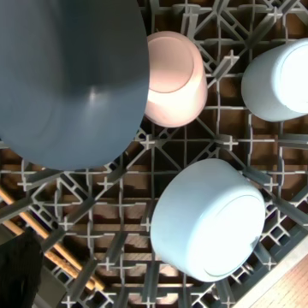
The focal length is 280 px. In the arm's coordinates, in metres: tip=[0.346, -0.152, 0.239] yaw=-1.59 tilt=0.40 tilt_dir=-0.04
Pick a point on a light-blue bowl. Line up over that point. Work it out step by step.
Light-blue bowl: pixel (207, 220)
Where the gripper would land: (172, 187)
Gap right in the picture ≈ 0.028 m
Gap up in the picture ≈ -0.023 m
Picture right, in the arm's axes = (cos(yaw), sin(yaw)) = (cos(-1.59), sin(-1.59)) = (-0.019, -1.000)
Picture up, in the arm's axes = (-sin(yaw), cos(yaw)) = (1.000, -0.019)
Move = gap right × picture right + gap up × picture up = 0.028 × (-0.019, -1.000) + (-0.023) × (1.000, -0.019) = (-0.024, -0.028) m
Goal = tip + move = (0.346, -0.152) + (-0.024, -0.028) = (0.322, -0.180) m
Distance to move = √((-0.024)² + (-0.028)²) = 0.037 m
Lined up to begin with (within 0.02 m)? 0.037 ≥ 0.02, so no
